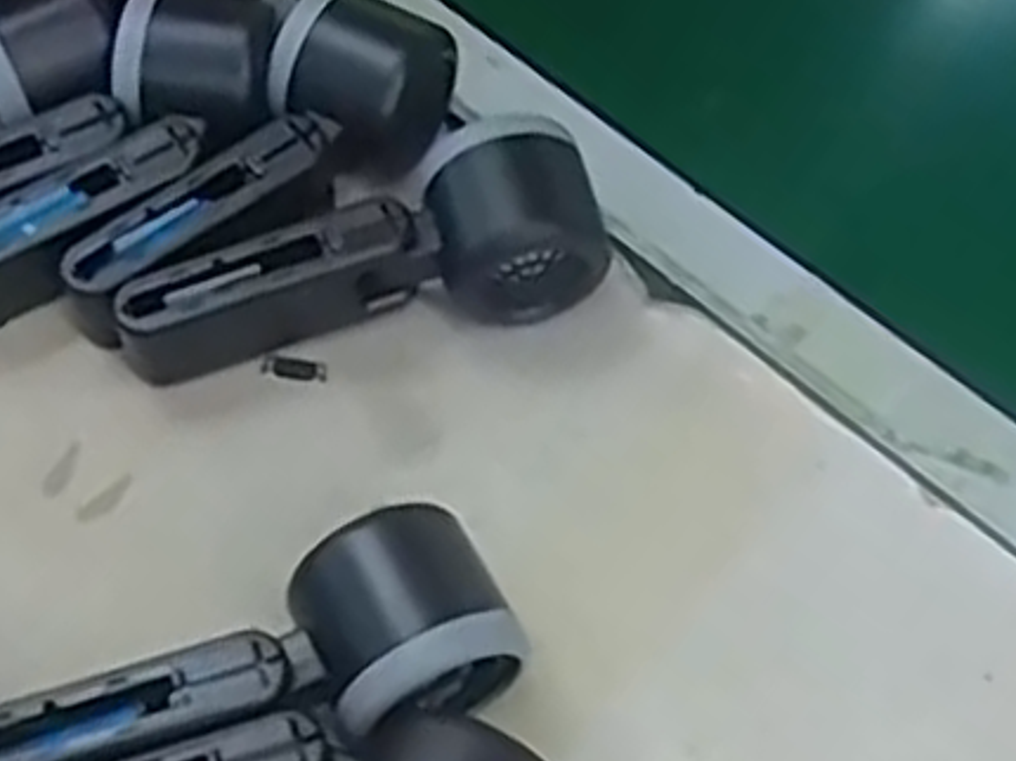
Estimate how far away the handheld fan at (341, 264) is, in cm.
50.9
